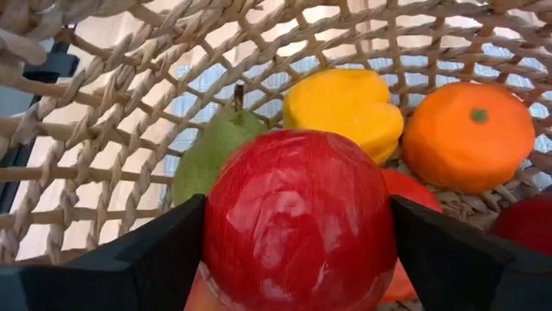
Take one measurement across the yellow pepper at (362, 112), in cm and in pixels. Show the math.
True size ≈ 7.4 cm
Edge pixels: (294, 85), (402, 128)
Size in the image = sqrt((402 - 294)^2 + (128 - 85)^2) = 116 px
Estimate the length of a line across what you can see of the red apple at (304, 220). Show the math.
True size ≈ 6.3 cm
Edge pixels: (204, 220), (392, 220)
Size in the image = 392 - 204 = 188 px
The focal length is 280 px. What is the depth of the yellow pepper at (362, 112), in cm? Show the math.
Distance = focal length * true size / size in the image = 280 * 7.4 / 116 = 17.9 cm
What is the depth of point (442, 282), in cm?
7.6
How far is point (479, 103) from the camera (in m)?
0.170
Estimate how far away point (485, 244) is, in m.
0.066
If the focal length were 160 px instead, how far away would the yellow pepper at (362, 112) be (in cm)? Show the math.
Distance = focal length * true size / size in the image = 160 * 7.4 / 116 = 10.2 cm
